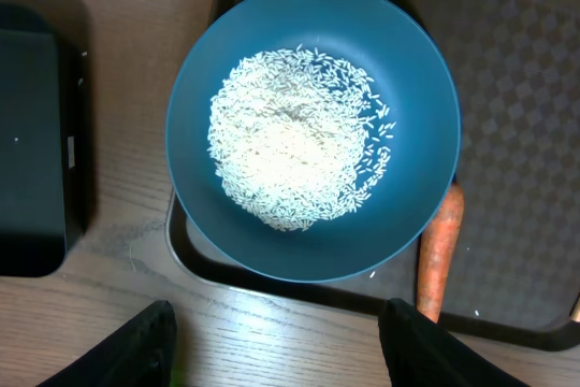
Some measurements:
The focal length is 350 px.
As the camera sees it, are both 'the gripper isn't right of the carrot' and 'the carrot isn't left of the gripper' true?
yes
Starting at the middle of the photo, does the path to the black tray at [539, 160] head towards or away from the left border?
away from
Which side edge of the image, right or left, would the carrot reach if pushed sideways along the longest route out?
left
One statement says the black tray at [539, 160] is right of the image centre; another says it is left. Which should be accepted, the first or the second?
the first
